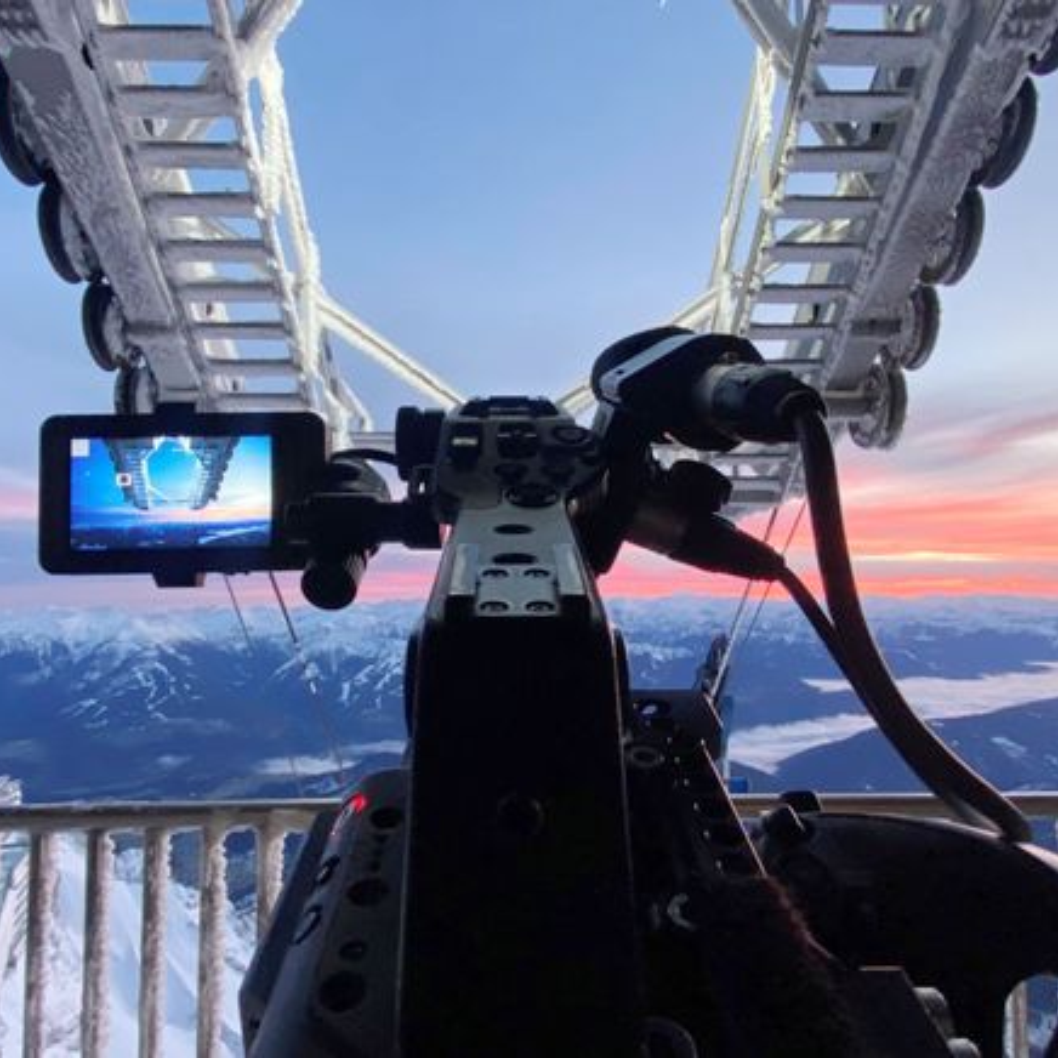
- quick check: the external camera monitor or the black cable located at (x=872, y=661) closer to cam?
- The black cable
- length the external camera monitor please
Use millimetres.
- 114 mm
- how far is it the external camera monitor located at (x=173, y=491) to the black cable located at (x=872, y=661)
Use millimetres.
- 283 mm
